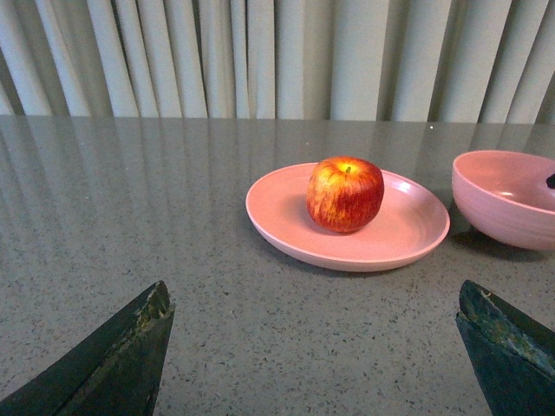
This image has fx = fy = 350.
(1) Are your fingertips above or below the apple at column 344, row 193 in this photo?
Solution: below
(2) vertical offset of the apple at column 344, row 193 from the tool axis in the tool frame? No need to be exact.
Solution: down 6 centimetres
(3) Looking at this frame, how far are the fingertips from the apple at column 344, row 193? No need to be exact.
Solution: 20 centimetres
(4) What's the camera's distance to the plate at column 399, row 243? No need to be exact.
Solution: 32 centimetres
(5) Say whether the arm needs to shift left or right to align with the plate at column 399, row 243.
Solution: right
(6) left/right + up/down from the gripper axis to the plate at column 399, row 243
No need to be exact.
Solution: right 10 centimetres / down 11 centimetres
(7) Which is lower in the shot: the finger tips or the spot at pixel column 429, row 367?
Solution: the spot at pixel column 429, row 367
